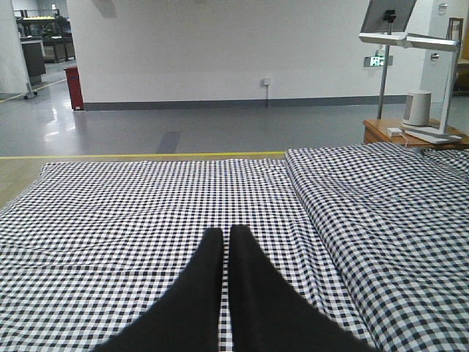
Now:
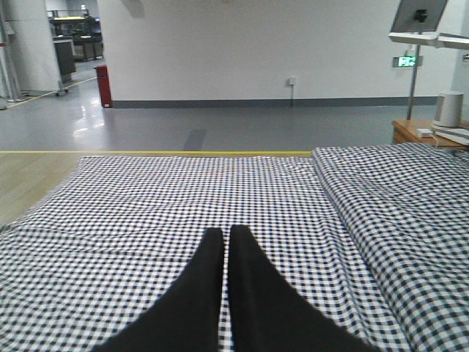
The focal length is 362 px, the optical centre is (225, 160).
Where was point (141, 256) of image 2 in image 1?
[102, 270]
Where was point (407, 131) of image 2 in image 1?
[378, 130]
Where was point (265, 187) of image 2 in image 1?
[237, 191]
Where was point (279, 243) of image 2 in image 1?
hidden
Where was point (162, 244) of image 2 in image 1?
[127, 256]
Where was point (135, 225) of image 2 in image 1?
[99, 236]
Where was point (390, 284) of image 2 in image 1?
[361, 291]
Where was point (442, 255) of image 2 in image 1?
[411, 258]
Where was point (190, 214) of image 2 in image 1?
[158, 222]
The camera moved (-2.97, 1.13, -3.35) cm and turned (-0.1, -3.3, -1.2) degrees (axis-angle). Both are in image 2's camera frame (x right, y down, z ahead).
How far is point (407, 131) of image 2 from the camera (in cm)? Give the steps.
In image 1: (378, 130)
Lens distortion: small
Corrected for the turn = (378, 130) rotated by (0.1, 3.3, 1.2) degrees = (404, 132)
Shift in x = 404 − 407 = -3 px, too small to triangulate
Depth by eye ≈ 185.1 cm
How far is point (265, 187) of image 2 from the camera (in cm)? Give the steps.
In image 1: (237, 191)
Lens distortion: small
Corrected for the turn = (237, 191) rotated by (0.1, 3.3, 1.2) degrees = (257, 191)
Shift in x = 257 − 265 = -8 px, too small to triangulate
Depth by eye ≈ 126.1 cm
